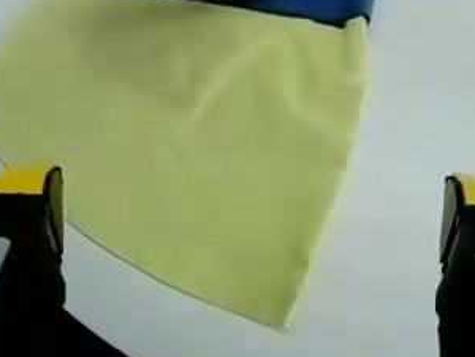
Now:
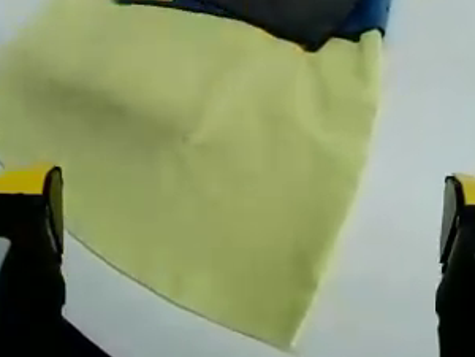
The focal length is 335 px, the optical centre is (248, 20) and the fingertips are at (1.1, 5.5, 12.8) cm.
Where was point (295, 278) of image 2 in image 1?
[286, 258]
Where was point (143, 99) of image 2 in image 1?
[136, 84]
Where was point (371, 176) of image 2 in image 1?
[359, 158]
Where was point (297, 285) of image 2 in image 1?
[289, 265]
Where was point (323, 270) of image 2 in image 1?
[314, 250]
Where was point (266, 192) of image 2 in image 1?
[257, 175]
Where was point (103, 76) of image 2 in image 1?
[96, 62]
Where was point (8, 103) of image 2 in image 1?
[1, 93]
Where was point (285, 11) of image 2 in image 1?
out of view
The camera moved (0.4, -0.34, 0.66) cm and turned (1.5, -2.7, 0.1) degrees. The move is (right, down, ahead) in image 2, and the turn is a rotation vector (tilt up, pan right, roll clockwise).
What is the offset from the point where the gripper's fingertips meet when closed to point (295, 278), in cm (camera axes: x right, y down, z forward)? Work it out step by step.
Match in image 1: (286, 258)
Lens distortion: too large to triangulate
Depth by eye ≈ 14.4 cm
Right of the camera ≈ 2.6 cm
Down from the camera ≈ 14.3 cm
Offset = (right, down, depth) − fingertips = (2.6, 14.3, 14.4) − (1.1, 5.5, 12.8) = (1.5, 8.8, 1.6) cm
Between the fingers? no
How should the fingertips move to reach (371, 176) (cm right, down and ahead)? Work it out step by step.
Match in image 1: (359, 158)
Lens distortion: too large to triangulate
Depth by eye ≈ 18.3 cm
Right of the camera ≈ 7.7 cm
Down from the camera ≈ 9.8 cm
Offset = (right, down, depth) − fingertips = (7.7, 9.8, 18.3) − (1.1, 5.5, 12.8) = (6.6, 4.3, 5.5) cm
Between the fingers? no
